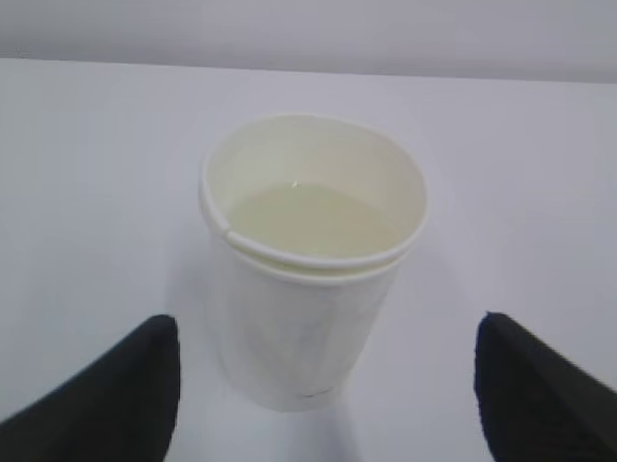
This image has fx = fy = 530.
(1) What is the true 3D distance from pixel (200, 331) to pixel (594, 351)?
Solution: ~0.18 m
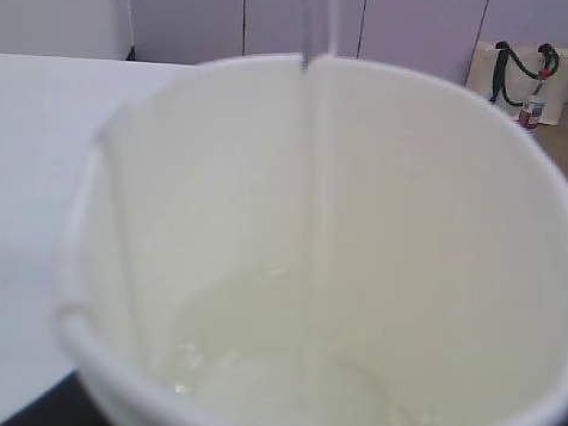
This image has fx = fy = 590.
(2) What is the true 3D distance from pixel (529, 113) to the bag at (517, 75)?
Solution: ~0.14 m
